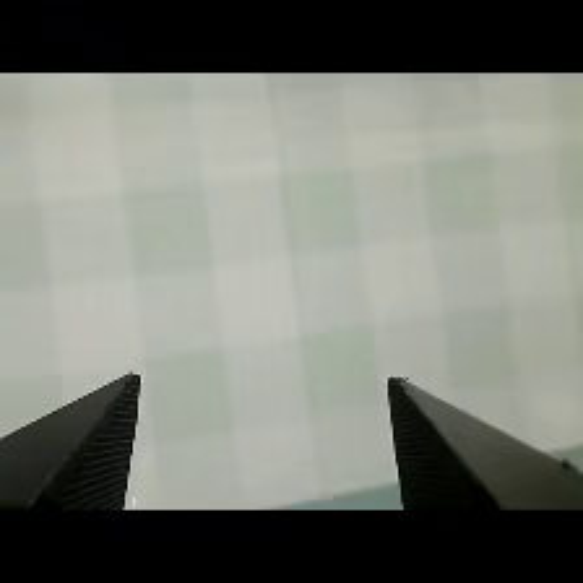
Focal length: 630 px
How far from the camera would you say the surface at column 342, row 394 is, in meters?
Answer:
Somewhere near 0.326 meters.
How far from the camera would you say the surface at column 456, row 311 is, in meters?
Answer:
Somewhere near 0.340 meters.
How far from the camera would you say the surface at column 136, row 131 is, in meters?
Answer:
Somewhere near 0.317 meters.
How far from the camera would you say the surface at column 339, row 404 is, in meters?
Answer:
Somewhere near 0.325 meters.
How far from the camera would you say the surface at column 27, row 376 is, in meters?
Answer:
Somewhere near 0.301 meters.
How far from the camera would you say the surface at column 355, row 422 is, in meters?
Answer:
Somewhere near 0.326 meters.
